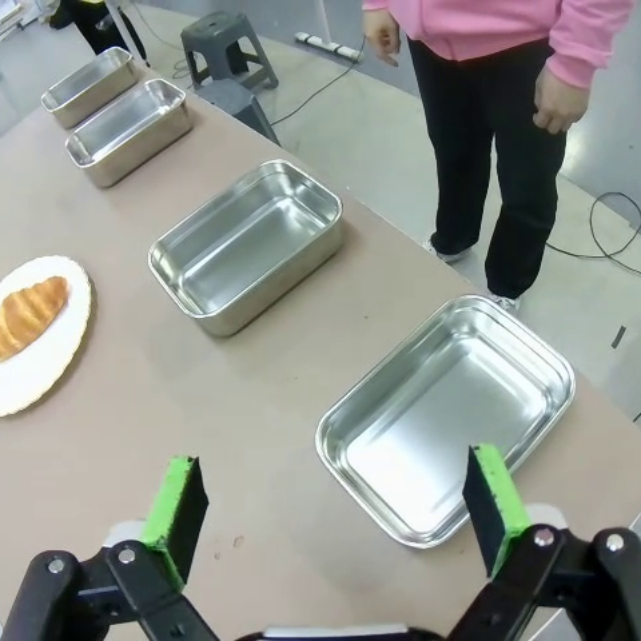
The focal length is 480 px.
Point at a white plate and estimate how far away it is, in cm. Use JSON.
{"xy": [4, 387], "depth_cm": 49.2}
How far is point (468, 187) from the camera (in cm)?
121.1
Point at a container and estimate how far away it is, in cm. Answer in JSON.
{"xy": [257, 239], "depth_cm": 52.3}
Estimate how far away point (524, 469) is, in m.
0.354
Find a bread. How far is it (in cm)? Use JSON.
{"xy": [28, 310], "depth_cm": 50.5}
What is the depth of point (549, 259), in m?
1.450
